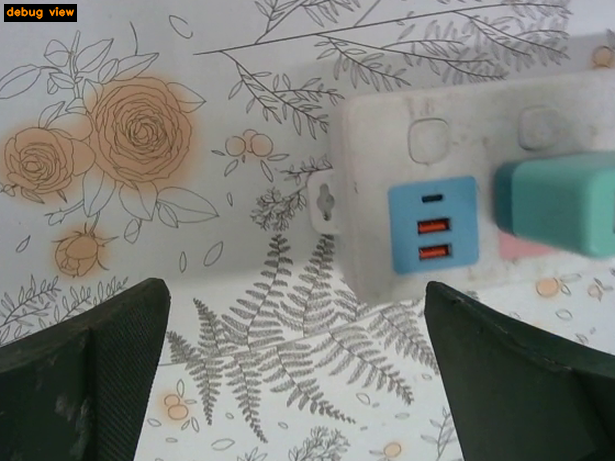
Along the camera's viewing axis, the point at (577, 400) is 7 cm out.
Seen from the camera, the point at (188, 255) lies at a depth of 18 cm.
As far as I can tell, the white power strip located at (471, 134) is 16 cm from the camera.
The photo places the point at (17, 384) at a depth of 7 cm.
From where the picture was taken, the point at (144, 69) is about 17 cm away.
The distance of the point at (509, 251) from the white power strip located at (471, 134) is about 5 cm.
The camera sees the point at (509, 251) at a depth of 17 cm.
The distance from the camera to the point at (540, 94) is 16 cm.
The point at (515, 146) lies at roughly 16 cm from the camera.
